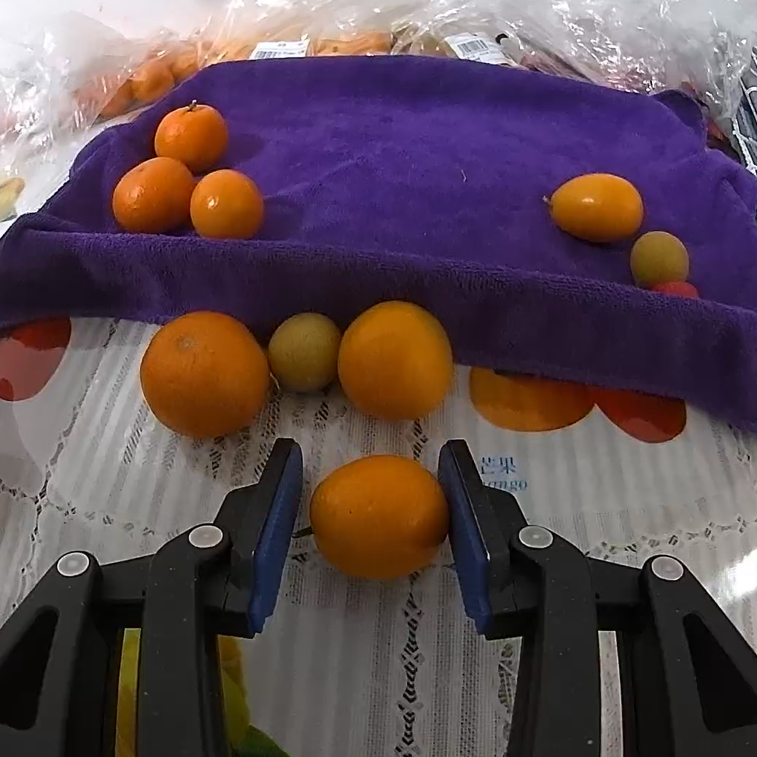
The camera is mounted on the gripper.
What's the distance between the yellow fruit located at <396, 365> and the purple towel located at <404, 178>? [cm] Roughly 12.7 cm in a straight line.
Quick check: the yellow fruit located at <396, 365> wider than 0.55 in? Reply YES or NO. YES
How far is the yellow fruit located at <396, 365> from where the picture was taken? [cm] Its depth is about 12.0 cm.
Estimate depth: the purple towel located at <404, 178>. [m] Its depth is about 0.212 m.
